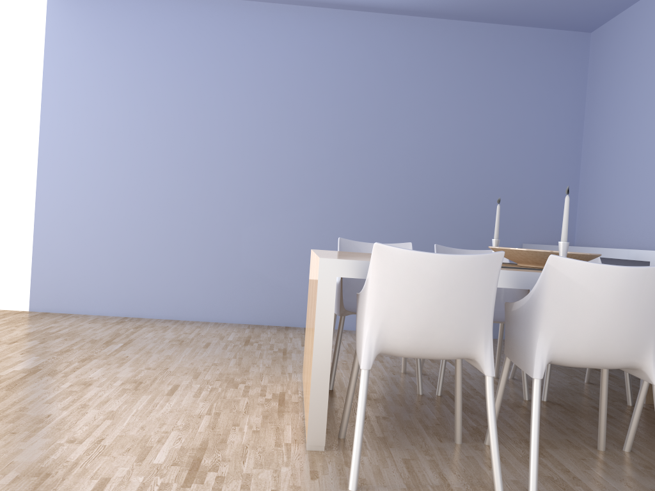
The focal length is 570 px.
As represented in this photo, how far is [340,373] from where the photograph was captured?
3322 millimetres

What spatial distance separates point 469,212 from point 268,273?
70.5 inches

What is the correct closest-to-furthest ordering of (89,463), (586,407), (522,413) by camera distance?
1. (89,463)
2. (522,413)
3. (586,407)

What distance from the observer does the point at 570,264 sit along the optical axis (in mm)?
1875

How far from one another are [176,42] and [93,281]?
2.10m

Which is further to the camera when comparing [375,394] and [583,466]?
[375,394]

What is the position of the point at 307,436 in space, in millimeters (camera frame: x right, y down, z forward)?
(-72, 712, 2107)

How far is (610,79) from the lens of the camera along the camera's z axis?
453 cm

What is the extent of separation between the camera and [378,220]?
483cm

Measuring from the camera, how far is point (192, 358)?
11.3ft

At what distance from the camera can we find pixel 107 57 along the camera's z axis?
183 inches

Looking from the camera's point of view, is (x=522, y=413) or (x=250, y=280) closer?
(x=522, y=413)

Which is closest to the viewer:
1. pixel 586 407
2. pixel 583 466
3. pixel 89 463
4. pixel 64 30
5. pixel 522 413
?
pixel 89 463

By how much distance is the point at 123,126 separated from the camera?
468 cm

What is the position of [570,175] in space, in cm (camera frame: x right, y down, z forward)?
(210, -61, 492)

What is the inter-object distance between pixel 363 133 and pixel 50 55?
2646 millimetres

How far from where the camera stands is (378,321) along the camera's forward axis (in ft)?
6.21

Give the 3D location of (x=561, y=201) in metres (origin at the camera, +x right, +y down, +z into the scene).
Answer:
(2.03, -0.39, 4.92)

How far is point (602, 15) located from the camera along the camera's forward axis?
14.8 feet

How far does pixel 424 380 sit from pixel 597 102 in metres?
2.96

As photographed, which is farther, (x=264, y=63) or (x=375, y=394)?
(x=264, y=63)

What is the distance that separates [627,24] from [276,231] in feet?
10.4

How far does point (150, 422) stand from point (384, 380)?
54.8 inches
